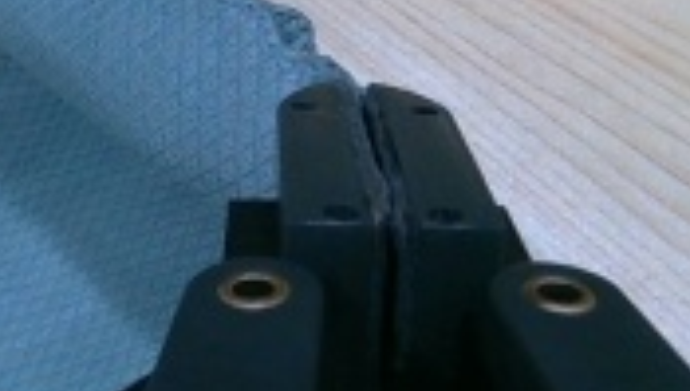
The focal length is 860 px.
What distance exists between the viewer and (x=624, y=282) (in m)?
0.15

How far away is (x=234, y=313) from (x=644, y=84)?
13.0 centimetres

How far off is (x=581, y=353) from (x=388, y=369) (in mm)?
22

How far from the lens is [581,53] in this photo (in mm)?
178

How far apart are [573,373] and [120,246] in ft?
0.36

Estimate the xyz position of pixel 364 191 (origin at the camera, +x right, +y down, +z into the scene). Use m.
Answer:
(0.002, 0.000, 0.082)

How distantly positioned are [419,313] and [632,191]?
9.6cm

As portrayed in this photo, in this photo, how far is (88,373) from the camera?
0.14 m

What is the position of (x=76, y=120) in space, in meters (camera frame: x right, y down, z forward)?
(-0.054, -0.015, 0.169)

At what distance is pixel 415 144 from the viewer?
0.09m

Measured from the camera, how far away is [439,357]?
0.08m

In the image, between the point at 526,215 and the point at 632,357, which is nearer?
the point at 632,357

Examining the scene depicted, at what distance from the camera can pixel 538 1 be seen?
0.18 meters

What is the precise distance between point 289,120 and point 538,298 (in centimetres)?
3.5

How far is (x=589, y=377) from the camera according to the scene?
6.4cm

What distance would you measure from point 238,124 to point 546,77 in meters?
0.09

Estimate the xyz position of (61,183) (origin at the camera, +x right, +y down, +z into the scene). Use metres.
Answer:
(-0.056, -0.002, 0.165)

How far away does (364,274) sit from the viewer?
7.8cm

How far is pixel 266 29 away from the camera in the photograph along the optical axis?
0.368 ft
